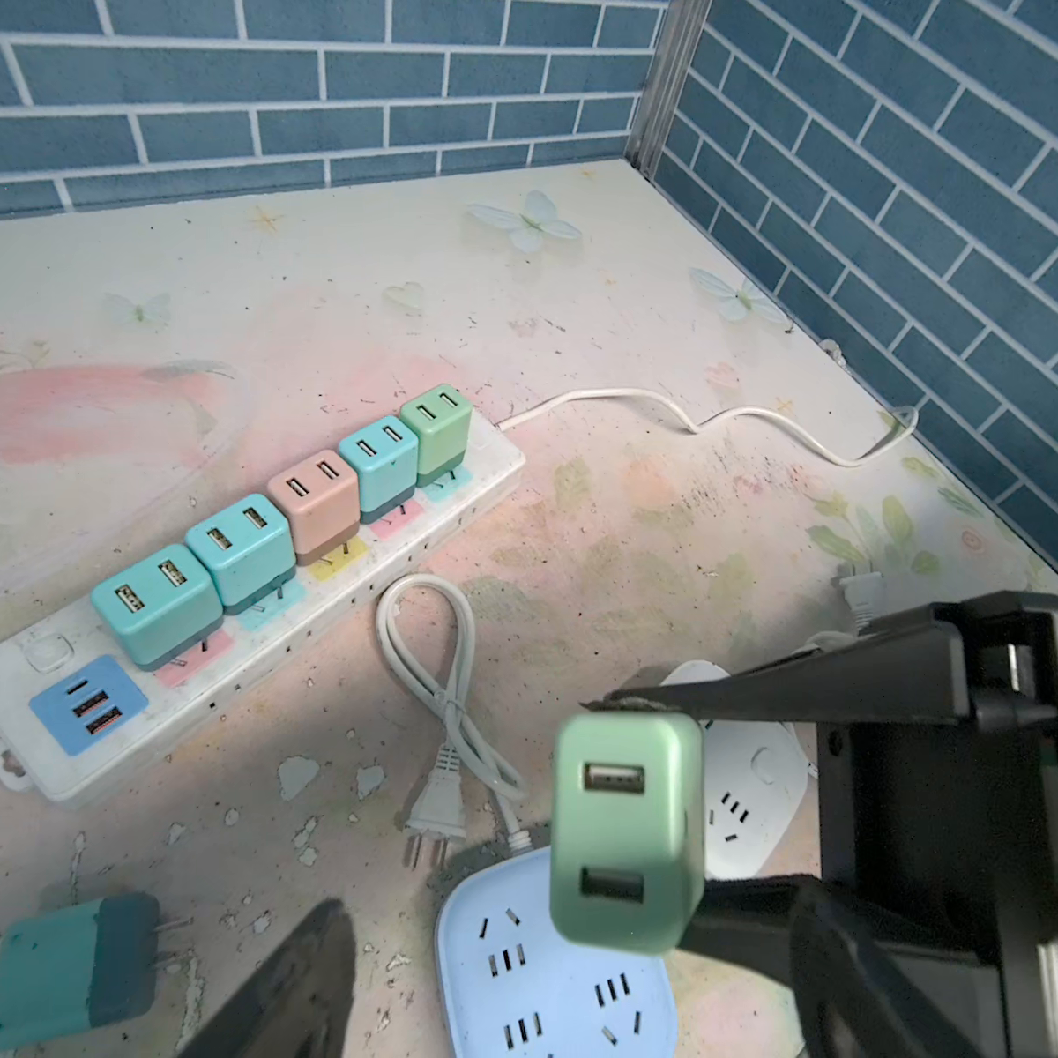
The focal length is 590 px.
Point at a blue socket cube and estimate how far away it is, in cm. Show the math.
Position in the image: (382, 450)
Edge pixels: (371, 424), (397, 505)
Size in the image = sqrt((397 - 371)^2 + (505 - 424)^2) = 85 px
Actual size: about 4.6 cm
Distance = focal length * actual size / size in the image = 590 * 4.6 / 85 = 31.9 cm
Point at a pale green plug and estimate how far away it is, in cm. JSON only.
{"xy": [629, 758], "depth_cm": 11.5}
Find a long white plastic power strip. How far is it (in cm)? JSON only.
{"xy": [35, 659], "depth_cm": 27.3}
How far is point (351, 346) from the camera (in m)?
0.468
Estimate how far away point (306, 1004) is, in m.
0.075
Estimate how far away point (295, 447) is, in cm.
40.8
